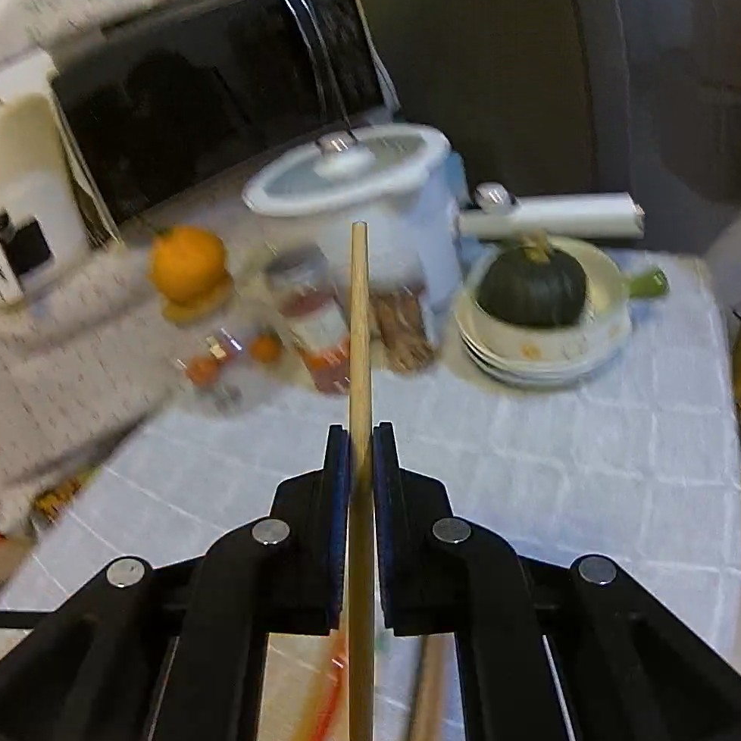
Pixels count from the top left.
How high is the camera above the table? 0.325 metres.
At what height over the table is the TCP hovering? 0.221 metres.
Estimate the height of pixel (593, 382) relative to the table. 0.000 metres.
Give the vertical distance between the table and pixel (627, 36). 0.261 metres.
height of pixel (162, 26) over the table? 0.409 metres.
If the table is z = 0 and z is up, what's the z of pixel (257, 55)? 0.322 metres.
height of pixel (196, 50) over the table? 0.359 metres.
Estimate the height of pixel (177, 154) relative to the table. 0.236 metres.
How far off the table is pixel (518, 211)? 0.103 metres.
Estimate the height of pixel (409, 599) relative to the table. 0.248 metres.
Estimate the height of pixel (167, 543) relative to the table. 0.000 metres.
